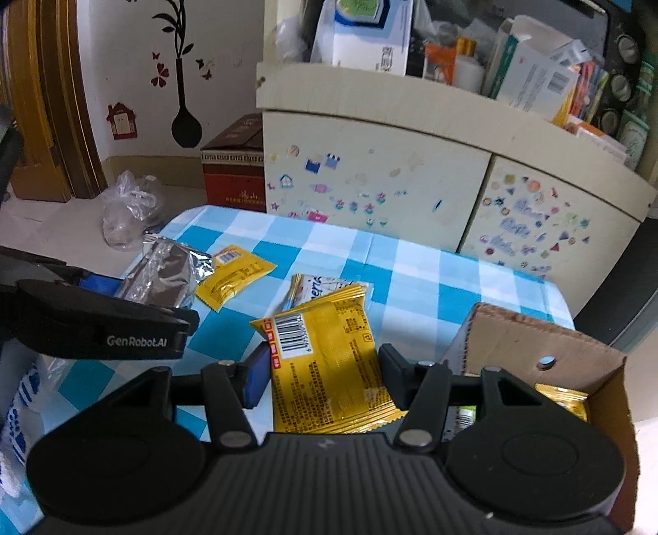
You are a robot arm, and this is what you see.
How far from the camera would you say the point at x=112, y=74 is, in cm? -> Close to 71.9 cm.
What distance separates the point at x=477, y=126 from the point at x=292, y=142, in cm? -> Roughly 20.9 cm.
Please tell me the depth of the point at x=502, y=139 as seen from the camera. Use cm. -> I'd say 26.3 cm.
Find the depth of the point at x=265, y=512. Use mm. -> It's about 37 mm away.
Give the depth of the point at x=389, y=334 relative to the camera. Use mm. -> I'd estimate 282 mm.
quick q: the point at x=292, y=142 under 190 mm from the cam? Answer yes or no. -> no
